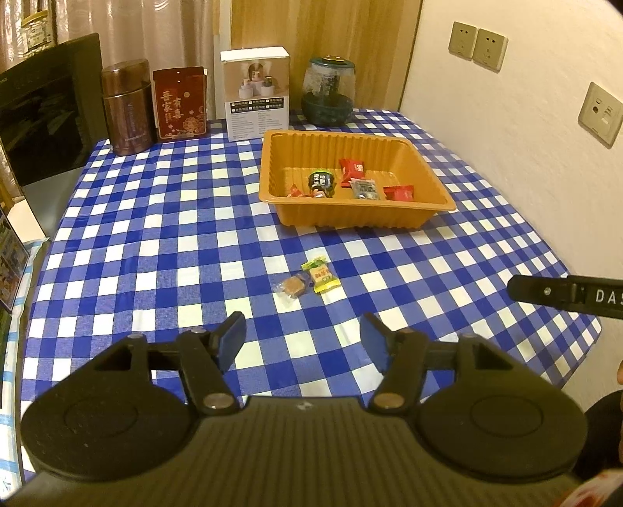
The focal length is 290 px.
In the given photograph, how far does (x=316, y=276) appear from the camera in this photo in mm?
339

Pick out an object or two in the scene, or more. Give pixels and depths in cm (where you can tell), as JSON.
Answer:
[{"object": "grey-clear packet", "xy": [365, 189]}, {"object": "small red candy", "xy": [295, 191]}, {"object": "orange tray", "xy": [389, 220], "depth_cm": 40.1}, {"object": "dark green packet", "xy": [321, 183], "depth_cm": 45.2}, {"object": "yellow-green wrapped candy", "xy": [320, 274], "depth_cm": 34.1}, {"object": "table", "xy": [164, 218], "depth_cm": 39.5}]

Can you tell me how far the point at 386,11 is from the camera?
1.810 ft

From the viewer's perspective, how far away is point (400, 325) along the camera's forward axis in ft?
1.004

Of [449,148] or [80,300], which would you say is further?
[449,148]

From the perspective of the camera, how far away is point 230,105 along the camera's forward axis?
521mm

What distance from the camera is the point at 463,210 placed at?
47.4 cm

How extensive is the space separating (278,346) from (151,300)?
0.515 feet

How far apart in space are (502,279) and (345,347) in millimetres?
272

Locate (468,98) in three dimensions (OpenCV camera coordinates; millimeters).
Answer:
(392, -353, 543)

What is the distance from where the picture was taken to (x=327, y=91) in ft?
1.891

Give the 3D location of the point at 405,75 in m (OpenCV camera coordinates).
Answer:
(0.302, -0.507, 0.713)

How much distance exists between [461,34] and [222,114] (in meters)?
0.632

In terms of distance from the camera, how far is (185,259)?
0.349m

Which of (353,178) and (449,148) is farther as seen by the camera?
(449,148)

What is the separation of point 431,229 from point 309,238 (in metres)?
0.197

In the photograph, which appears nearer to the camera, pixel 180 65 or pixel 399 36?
pixel 399 36

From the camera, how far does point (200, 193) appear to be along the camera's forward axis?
44.5cm
